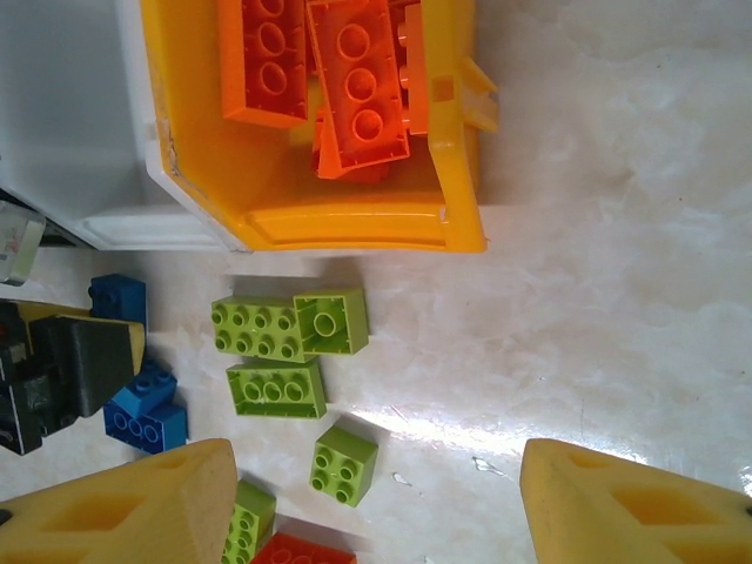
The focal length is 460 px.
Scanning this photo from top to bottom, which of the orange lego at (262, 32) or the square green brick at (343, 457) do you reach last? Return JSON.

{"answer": "the square green brick"}

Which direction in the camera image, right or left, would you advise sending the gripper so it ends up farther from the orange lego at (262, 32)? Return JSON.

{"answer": "right"}

